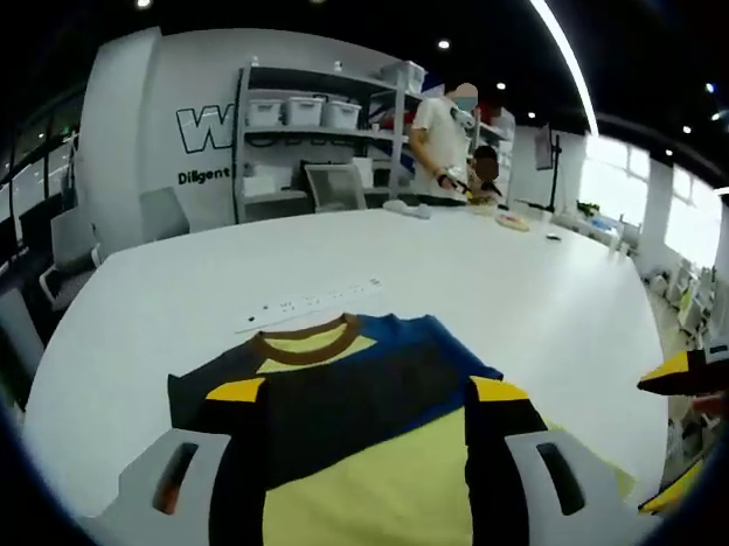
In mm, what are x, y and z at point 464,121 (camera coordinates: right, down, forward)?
(597, -914, 1208)

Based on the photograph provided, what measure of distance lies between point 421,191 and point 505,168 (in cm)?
359.4

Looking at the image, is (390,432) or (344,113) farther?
(344,113)

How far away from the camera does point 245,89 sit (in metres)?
1.267

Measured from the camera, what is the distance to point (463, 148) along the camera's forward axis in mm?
1325

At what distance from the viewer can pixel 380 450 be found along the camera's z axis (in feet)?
0.545

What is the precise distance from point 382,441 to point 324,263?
0.391 metres

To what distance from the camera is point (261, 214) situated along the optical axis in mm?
2202

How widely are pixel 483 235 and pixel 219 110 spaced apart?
7.931 ft

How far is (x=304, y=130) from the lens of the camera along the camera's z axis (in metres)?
1.664

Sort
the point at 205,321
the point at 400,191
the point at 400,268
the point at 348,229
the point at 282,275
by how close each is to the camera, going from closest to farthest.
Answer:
1. the point at 205,321
2. the point at 282,275
3. the point at 400,268
4. the point at 348,229
5. the point at 400,191

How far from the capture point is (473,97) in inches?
45.86

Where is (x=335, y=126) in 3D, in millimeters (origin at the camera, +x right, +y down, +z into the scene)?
(-249, -1240, 1833)

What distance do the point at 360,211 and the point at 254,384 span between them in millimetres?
991

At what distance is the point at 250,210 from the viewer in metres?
2.111

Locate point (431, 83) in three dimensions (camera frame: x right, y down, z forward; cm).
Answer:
(100.5, -289.6, 286.5)

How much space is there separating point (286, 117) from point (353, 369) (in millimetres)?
2083

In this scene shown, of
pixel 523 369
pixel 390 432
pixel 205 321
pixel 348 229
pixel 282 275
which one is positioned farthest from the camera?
pixel 348 229

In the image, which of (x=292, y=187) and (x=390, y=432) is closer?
(x=390, y=432)

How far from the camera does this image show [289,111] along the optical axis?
5.232ft

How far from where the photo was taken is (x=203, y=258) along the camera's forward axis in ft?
1.678

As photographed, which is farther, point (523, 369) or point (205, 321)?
point (205, 321)

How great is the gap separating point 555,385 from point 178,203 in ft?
7.129
